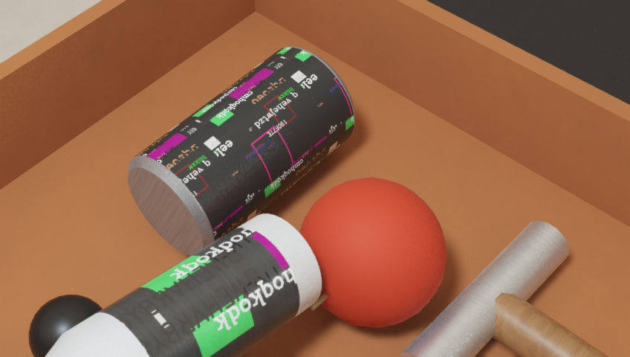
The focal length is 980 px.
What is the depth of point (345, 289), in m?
0.464
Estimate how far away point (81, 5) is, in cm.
167.3
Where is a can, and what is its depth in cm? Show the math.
Pixel: (241, 149)
Edges: (147, 221), (340, 78)
Size in pixels = sqrt((340 - 147)^2 + (221 - 78)^2) = 240 px
Physical size: about 13.3 cm
Distance = focal length * physical size / size in pixels = 980 * 13.3 / 240 = 54.3 cm
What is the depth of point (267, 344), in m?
0.503
